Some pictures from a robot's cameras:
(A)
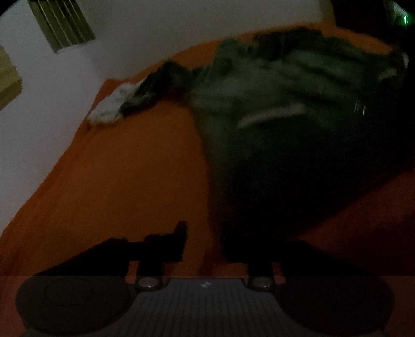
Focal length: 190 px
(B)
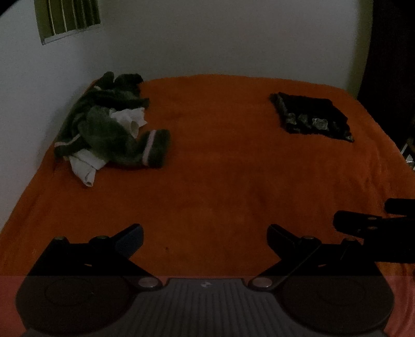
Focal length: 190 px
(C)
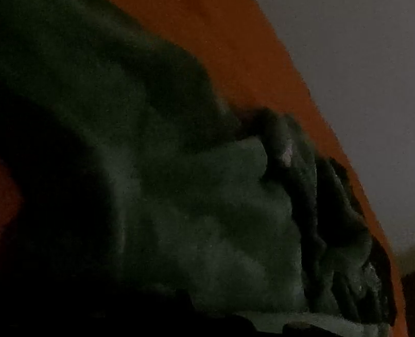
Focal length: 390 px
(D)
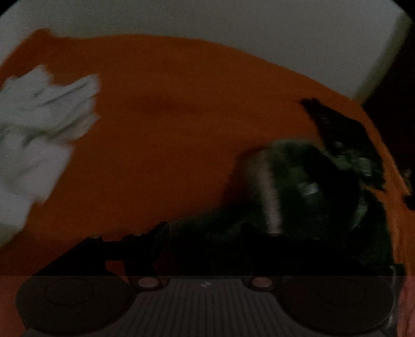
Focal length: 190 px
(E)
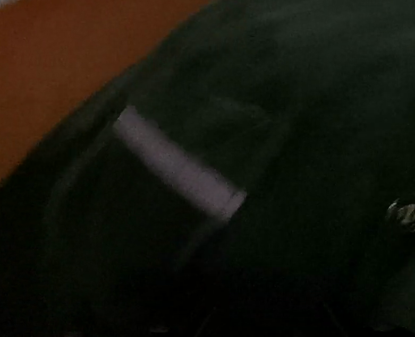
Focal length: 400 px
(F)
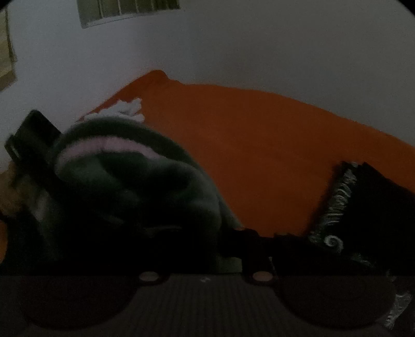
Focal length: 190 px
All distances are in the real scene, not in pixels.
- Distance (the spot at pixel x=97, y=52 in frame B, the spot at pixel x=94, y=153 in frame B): 33.2 inches
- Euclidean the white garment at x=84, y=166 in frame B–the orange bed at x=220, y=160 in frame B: 14.9 inches
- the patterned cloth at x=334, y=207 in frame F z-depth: 8.4 inches
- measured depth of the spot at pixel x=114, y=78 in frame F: 29.7 inches
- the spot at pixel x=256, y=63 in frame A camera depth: 17.9 inches
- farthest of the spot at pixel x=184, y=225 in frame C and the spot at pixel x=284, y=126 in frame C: the spot at pixel x=284, y=126 in frame C
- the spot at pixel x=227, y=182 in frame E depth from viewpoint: 6.4 inches
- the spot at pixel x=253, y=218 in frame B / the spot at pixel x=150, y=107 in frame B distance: 22.1 inches
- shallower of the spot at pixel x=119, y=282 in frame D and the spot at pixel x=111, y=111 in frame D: the spot at pixel x=119, y=282 in frame D
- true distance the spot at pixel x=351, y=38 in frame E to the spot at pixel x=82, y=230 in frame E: 6.8 inches
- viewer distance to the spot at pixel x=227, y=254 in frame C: 10.3 inches
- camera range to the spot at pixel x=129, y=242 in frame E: 6.5 inches
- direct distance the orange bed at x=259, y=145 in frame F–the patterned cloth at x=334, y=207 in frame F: 7.0 inches
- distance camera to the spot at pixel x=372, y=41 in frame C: 40.8 inches
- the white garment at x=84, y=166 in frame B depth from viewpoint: 18.1 inches
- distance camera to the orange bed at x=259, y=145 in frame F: 13.5 inches
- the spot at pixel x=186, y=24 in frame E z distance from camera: 11.0 inches
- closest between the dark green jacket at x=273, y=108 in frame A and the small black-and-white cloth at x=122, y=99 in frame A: the dark green jacket
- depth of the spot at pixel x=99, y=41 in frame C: 9.8 inches
